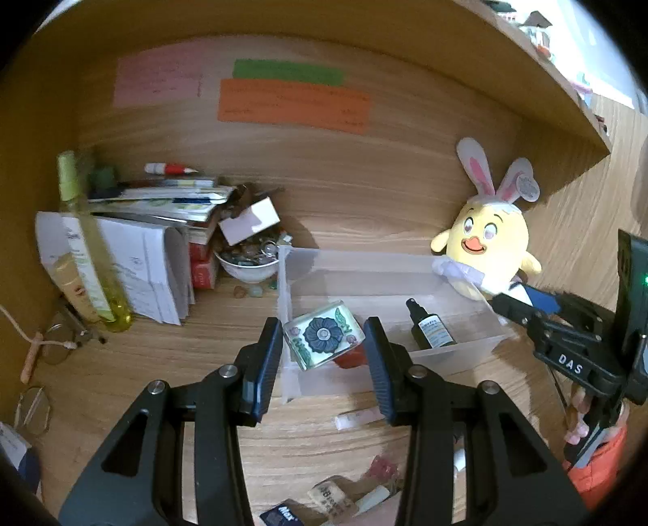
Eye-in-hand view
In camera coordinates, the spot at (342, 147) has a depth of 33.2 centimeters.
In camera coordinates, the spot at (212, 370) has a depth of 22.5 centimeters.
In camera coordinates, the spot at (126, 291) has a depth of 22.8 centimeters.
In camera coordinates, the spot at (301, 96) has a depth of 27.8 centimeters.
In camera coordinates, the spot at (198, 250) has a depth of 26.7 centimeters.
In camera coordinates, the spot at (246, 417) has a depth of 6.3 centimeters.
